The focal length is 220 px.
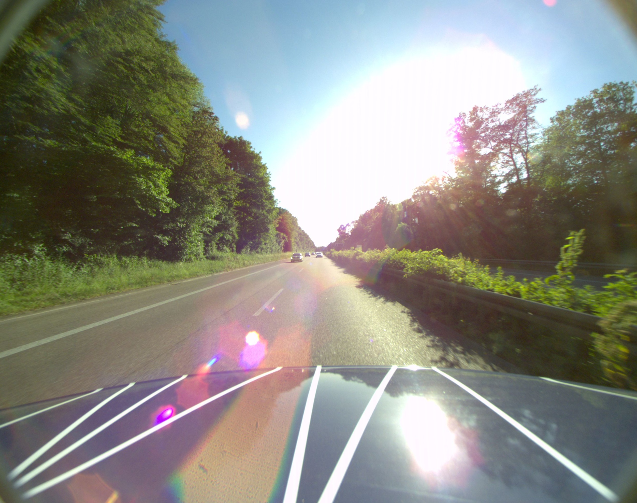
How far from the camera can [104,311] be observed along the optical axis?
277 inches

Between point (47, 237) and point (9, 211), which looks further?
point (47, 237)

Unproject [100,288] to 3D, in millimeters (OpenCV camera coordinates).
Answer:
(-8746, 1398, 8928)

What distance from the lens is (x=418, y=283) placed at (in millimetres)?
6841

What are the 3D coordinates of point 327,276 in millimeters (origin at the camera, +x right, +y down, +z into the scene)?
(487, 1460, 14390)

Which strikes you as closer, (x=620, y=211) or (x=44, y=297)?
(x=44, y=297)

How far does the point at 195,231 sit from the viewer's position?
62.5 ft

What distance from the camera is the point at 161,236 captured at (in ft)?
53.9

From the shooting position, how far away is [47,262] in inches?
376

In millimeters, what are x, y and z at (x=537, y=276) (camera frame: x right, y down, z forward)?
(13830, 1422, 14221)

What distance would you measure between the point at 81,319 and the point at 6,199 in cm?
831

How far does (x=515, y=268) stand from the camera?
19.2 m

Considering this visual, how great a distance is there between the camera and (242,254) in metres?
34.7

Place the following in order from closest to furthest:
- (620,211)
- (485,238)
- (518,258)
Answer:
(620,211)
(518,258)
(485,238)

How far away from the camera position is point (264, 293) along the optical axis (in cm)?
935

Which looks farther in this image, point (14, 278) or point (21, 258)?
point (21, 258)

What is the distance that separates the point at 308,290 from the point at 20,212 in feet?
40.1

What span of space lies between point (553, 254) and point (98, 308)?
2830 cm

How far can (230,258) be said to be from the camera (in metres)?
26.6

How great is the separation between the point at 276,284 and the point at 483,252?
84.2 ft

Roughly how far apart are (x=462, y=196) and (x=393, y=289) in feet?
128

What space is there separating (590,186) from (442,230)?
16930mm

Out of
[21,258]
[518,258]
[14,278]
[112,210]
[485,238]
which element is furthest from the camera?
[485,238]
